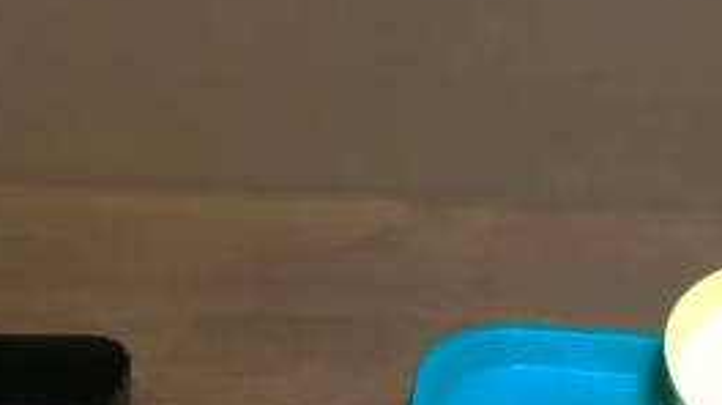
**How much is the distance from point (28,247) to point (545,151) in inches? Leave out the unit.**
13.5

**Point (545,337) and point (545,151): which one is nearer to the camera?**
point (545,337)

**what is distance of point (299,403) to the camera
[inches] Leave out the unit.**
15.9

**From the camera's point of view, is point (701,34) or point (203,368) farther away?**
point (701,34)

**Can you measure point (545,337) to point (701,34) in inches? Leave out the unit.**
10.2

